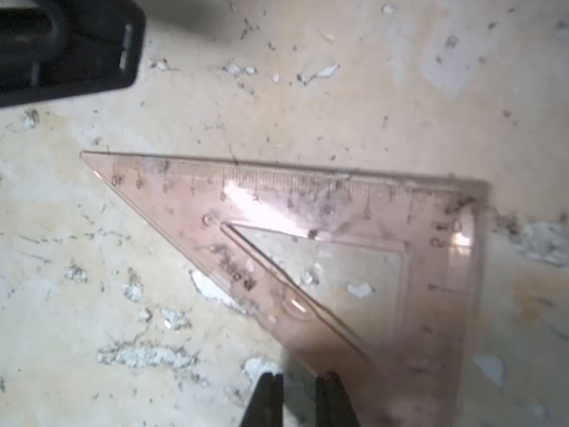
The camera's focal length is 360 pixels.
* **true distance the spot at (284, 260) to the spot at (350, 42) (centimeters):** 5.6
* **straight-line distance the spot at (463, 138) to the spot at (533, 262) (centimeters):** 3.1
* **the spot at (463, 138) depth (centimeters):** 8.2
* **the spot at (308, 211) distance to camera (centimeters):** 9.6
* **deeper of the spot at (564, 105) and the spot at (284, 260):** spot at (284, 260)
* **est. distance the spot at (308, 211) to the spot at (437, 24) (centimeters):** 5.3
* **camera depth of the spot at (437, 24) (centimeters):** 8.1
